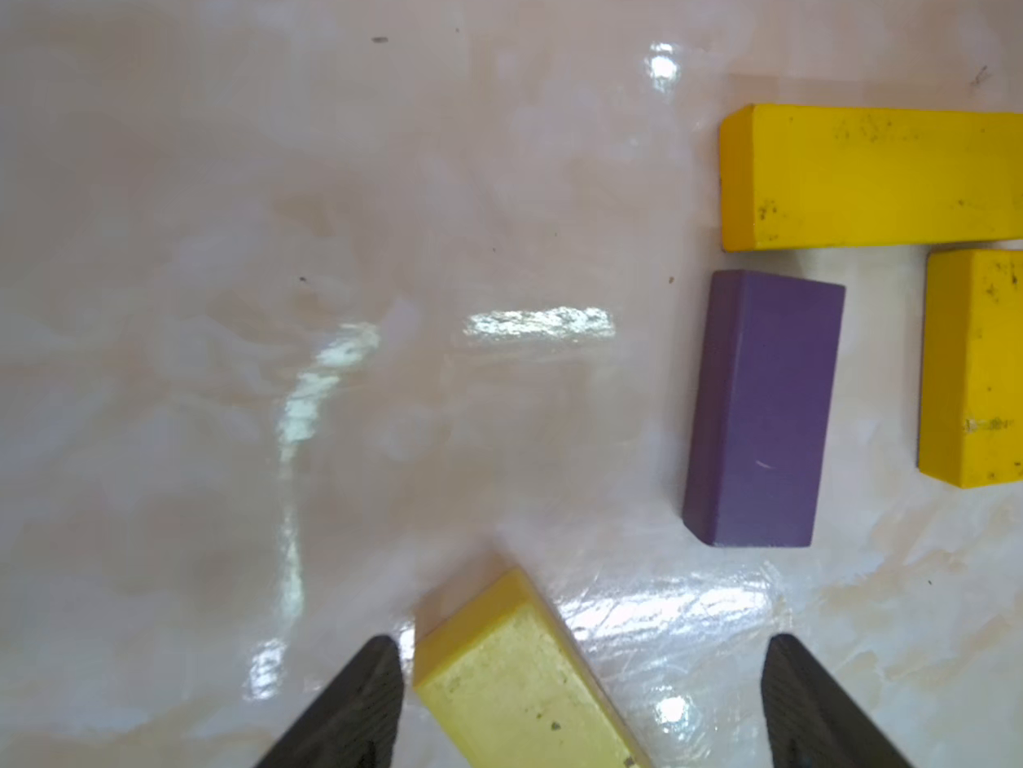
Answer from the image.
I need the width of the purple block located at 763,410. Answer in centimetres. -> 3.1 centimetres
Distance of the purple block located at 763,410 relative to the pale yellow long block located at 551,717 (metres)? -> 0.079 metres
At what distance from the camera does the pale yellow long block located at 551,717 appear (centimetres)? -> 11.9 centimetres
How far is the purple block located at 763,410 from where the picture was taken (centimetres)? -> 12.6 centimetres
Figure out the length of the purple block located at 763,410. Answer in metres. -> 0.059 metres
